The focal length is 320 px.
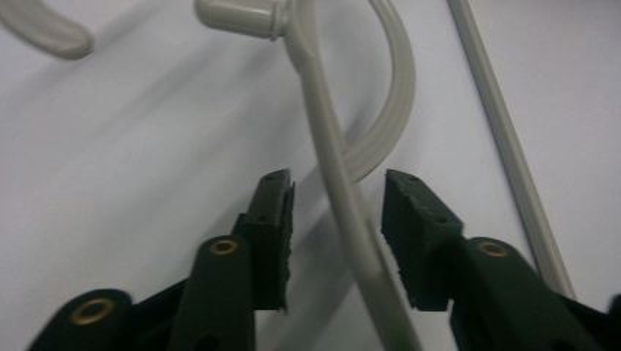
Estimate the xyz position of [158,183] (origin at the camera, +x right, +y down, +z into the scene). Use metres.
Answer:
(-0.069, 0.004, 0.144)

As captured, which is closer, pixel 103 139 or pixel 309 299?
pixel 309 299

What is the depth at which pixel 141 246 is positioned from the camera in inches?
5.21

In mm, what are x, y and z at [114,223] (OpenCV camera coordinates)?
(-84, 20, 135)

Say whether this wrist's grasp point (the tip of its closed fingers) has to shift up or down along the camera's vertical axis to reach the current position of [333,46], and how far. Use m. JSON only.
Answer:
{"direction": "up", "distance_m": 0.078}

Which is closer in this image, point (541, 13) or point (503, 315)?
point (503, 315)

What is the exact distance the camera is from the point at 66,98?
0.155 meters

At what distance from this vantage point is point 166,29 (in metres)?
0.173

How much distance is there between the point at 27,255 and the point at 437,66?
209mm

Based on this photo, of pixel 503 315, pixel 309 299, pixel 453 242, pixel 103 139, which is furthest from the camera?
pixel 103 139

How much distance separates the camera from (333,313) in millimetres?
125

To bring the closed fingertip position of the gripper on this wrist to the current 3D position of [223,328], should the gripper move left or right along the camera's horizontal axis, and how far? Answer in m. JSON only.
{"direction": "left", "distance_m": 0.023}

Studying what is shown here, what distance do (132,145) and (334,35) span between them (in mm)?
119

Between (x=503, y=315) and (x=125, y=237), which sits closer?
(x=503, y=315)

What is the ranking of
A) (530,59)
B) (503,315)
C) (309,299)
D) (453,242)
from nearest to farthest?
(503,315), (453,242), (309,299), (530,59)

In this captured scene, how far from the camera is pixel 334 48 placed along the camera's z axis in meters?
0.173

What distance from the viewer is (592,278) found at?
12.8 centimetres

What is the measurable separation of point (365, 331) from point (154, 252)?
91mm

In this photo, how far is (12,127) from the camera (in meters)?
0.149

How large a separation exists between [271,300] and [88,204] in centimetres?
10.8

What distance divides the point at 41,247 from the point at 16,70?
9.7 centimetres

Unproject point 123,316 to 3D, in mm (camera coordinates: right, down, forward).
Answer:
(-33, 25, 56)

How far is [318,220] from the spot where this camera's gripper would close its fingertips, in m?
0.018

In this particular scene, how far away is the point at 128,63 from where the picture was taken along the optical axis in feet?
0.540

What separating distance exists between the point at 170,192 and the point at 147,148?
2.6 centimetres

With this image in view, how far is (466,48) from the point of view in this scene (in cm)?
17.4

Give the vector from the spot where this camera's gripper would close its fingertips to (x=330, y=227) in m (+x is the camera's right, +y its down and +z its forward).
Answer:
(-0.002, 0.013, 0.011)
